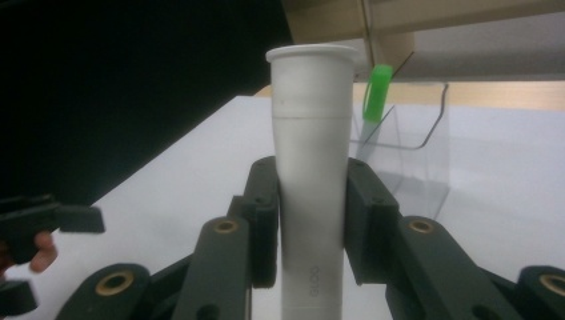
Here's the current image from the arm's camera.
The point at (x=509, y=234): less than 400 millimetres from camera? Yes or no? -> yes
Which of these is closer to the viewer: the white tube at (x=313, y=194) or the point at (x=163, y=115)? -> the white tube at (x=313, y=194)
Checking: how far is the point at (x=177, y=254) from my camera right now, in millimetres? Roughly is fine. Write numbers in words. -> three hundred eleven millimetres
Tell me how much more distant the point at (x=221, y=90) is than the point at (x=387, y=88). (Unit: millimetres) Roughly is fine. Write numbers in words. -> nine hundred twenty-eight millimetres
